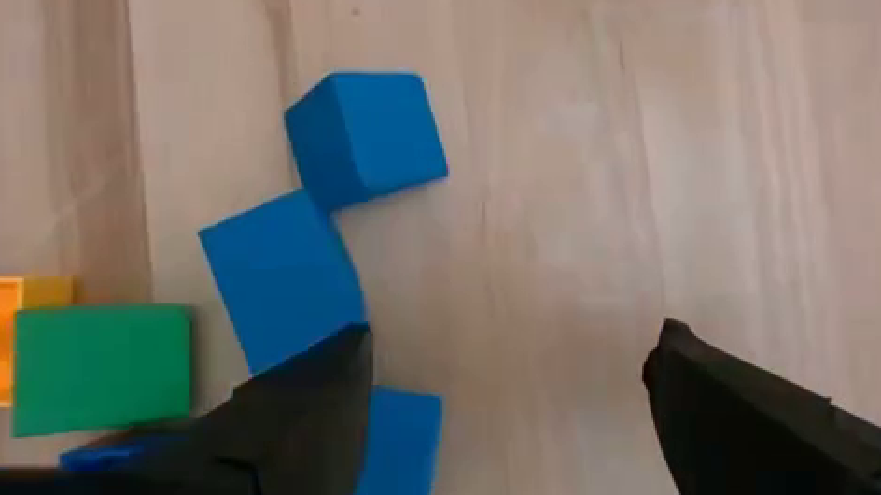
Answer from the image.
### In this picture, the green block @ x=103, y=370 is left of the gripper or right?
Hmm, left.

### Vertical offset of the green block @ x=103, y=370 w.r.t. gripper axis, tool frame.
Jog 0.024 meters down.

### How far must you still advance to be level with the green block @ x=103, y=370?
The green block @ x=103, y=370 is 0.027 meters ahead.

